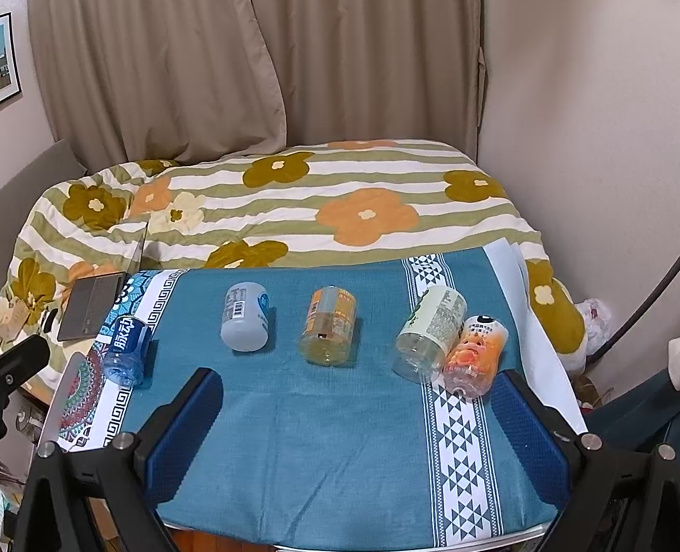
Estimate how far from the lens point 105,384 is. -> 37.3 cm
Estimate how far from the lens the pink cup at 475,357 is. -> 30.9 cm
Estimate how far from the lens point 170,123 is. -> 133.2 cm
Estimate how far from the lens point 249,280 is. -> 51.0 cm
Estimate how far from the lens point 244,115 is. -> 128.1 cm
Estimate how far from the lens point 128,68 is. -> 102.6 cm
